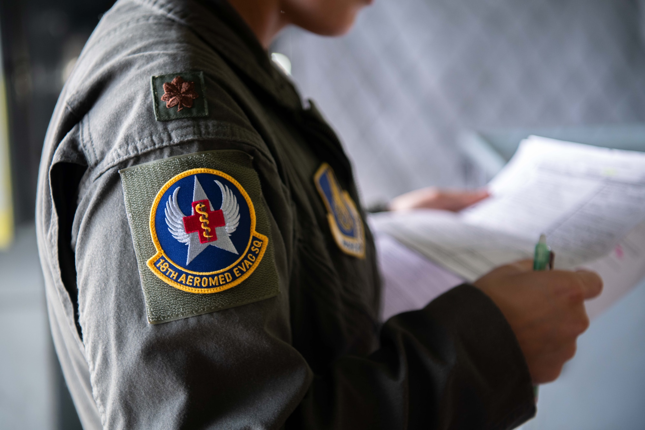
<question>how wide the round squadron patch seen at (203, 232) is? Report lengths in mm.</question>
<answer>about 81 mm</answer>
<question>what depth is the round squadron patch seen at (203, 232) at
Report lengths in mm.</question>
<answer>about 349 mm</answer>
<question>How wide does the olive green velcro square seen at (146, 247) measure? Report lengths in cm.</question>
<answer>about 10.3 cm</answer>
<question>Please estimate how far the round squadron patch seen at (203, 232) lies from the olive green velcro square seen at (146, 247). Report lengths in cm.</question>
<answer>about 3.7 cm</answer>
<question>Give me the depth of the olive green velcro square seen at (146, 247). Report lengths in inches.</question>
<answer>about 13.5 in</answer>
